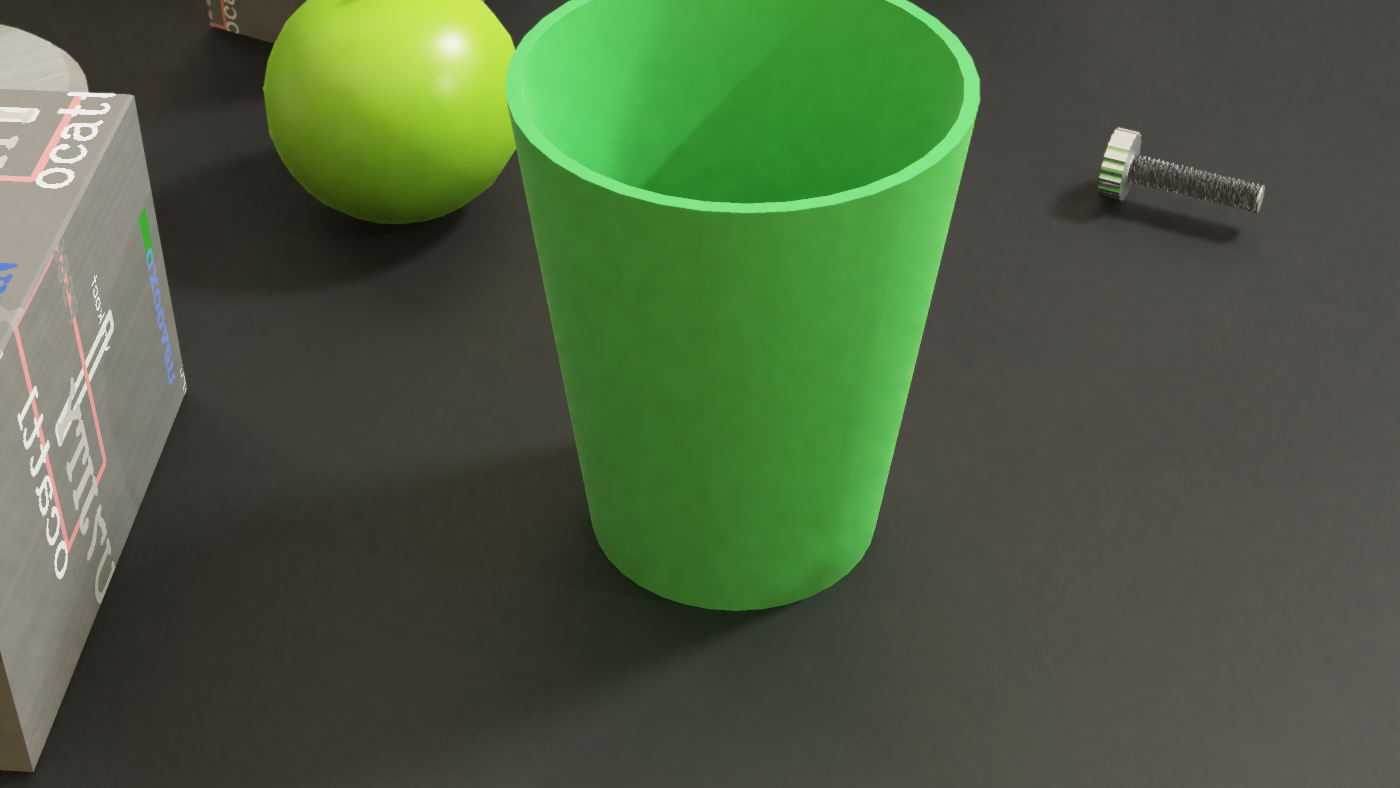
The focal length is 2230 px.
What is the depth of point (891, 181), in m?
0.405
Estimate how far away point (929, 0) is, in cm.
68.5
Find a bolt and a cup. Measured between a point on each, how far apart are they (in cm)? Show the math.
Bolt: at (1168, 176), depth ~ 58.9 cm
Cup: at (739, 308), depth ~ 41.4 cm
Gap across the image ~ 12.4 cm
Depth gap = 58.9 - 41.4 = 17.5 cm
Distance = sqrt(gap across the image**2 + depth gap**2) = sqrt(12.4**2 + 17.5**2) = 21.4 cm
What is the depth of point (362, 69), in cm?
54.8
